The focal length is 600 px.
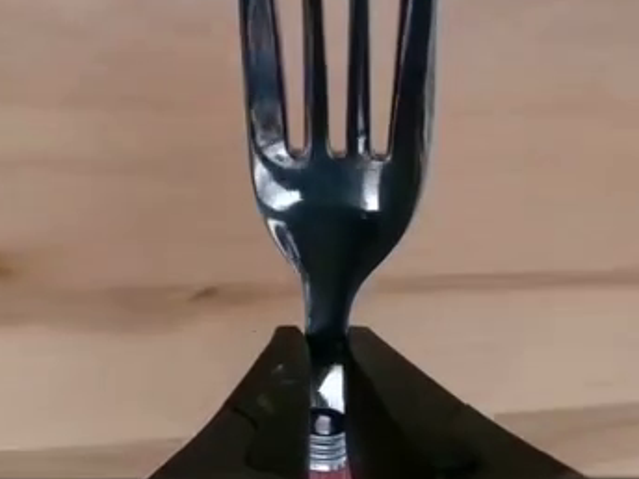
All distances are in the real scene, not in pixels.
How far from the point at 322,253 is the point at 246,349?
7.9cm

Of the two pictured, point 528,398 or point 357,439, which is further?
point 528,398

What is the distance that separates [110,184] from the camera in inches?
5.88

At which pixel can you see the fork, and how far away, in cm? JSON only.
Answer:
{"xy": [342, 210], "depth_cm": 10.4}

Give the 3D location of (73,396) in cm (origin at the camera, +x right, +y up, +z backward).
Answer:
(-6.9, -4.4, -16.2)

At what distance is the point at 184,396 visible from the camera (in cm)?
17.1

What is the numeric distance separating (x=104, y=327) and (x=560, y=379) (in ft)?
0.49

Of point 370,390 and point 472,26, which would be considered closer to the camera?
point 370,390

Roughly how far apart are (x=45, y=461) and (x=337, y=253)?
11.9 centimetres

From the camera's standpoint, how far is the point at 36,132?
5.54 inches

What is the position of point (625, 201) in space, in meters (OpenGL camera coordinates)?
(0.094, 0.012, -0.196)

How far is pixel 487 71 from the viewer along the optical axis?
17.1cm

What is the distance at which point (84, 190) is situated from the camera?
148 mm

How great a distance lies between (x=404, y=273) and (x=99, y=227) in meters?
0.09

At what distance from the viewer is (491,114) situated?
174 mm

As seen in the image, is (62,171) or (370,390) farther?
(62,171)

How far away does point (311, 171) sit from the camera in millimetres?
105

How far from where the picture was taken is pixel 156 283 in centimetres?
16.0
